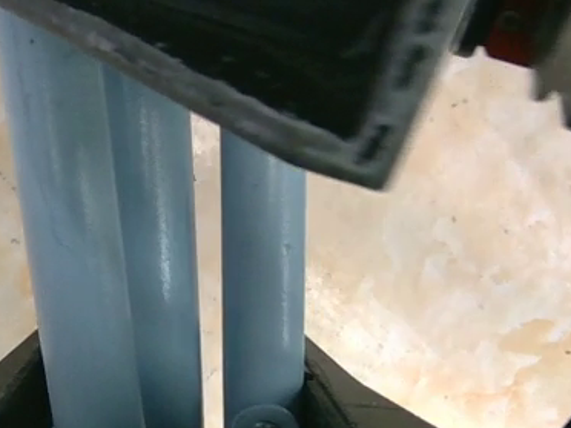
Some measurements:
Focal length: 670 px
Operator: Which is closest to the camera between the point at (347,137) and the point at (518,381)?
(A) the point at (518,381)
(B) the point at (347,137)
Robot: (B) the point at (347,137)
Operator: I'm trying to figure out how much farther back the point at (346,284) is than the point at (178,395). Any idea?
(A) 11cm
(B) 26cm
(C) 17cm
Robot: (C) 17cm
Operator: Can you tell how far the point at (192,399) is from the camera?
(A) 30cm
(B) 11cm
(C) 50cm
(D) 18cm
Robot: (B) 11cm
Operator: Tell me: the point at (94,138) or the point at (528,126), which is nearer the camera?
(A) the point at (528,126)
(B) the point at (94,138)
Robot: (B) the point at (94,138)
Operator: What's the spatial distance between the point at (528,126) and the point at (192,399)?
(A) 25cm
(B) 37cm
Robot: (A) 25cm
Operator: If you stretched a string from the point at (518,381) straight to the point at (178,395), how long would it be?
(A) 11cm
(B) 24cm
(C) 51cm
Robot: (B) 24cm
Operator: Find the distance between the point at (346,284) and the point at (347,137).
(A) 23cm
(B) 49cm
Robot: (A) 23cm
